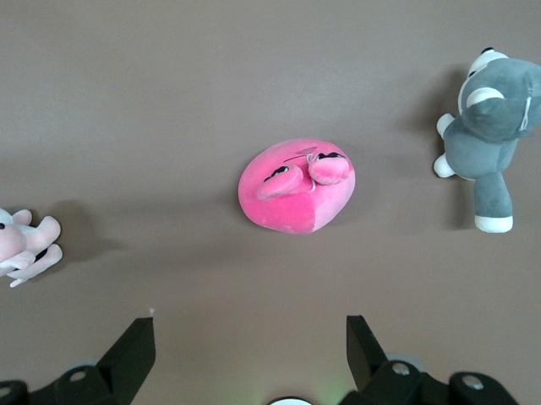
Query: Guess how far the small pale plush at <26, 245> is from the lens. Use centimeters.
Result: 53.2 cm
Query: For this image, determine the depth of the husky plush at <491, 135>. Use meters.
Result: 0.470 m
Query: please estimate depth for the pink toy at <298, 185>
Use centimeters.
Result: 44.1 cm
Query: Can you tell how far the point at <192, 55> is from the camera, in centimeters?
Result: 56.2 cm
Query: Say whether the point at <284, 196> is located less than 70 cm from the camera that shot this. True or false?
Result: True
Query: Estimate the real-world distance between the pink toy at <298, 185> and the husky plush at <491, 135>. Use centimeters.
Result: 29.3 cm
